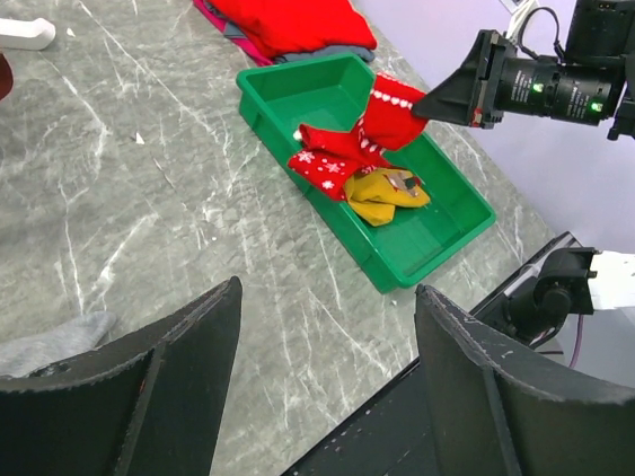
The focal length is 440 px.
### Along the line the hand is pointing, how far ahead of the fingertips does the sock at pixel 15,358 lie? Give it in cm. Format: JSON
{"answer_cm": 6.4}

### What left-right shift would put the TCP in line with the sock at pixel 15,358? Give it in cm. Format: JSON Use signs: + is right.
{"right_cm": -26.0}

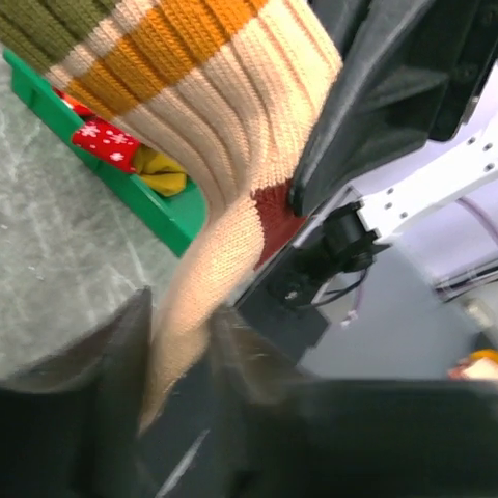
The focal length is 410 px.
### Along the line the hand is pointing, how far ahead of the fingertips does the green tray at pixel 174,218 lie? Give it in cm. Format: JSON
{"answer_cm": 27.3}

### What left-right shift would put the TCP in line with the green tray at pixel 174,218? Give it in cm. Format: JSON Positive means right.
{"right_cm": -2.4}

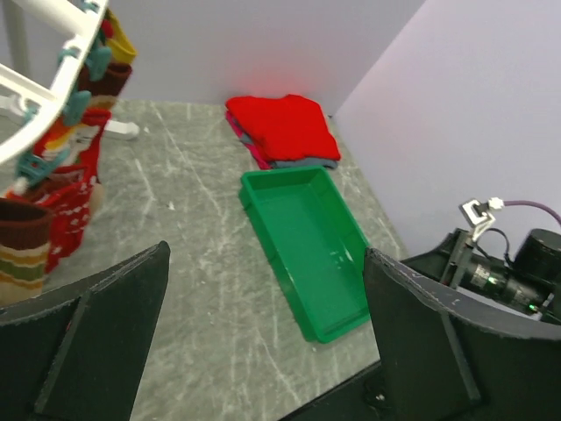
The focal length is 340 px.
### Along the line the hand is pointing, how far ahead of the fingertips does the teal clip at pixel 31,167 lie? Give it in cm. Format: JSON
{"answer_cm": 10.3}

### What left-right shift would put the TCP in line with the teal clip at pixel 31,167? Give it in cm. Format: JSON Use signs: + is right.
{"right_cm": -18.0}

